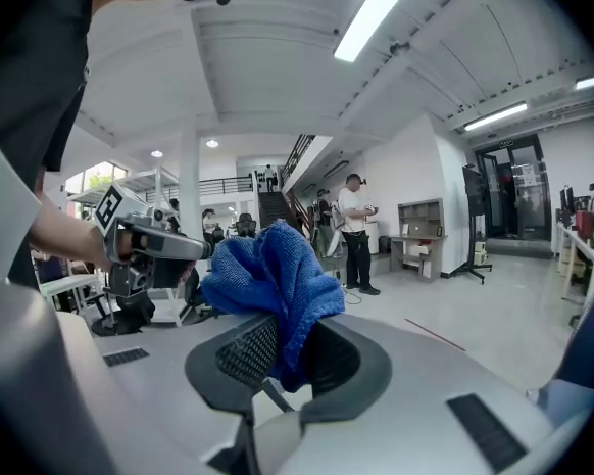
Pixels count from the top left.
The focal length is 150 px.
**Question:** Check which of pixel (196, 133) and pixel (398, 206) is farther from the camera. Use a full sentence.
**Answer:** Checking pixel (196, 133) against pixel (398, 206), the farther from the camera turns out to be pixel (398, 206).

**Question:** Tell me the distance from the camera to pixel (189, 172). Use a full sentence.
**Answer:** Seen from the camera, pixel (189, 172) lies at a depth of 1.81 meters.

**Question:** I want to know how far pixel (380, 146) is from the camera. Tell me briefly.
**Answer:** The camera depth at pixel (380, 146) is 3.09 meters.

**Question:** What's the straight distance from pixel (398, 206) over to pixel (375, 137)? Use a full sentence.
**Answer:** A string stretched from pixel (398, 206) to pixel (375, 137) would measure 1.49 meters.

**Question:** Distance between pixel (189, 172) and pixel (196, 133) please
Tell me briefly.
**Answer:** From pixel (189, 172) to pixel (196, 133) it is 0.67 meters.

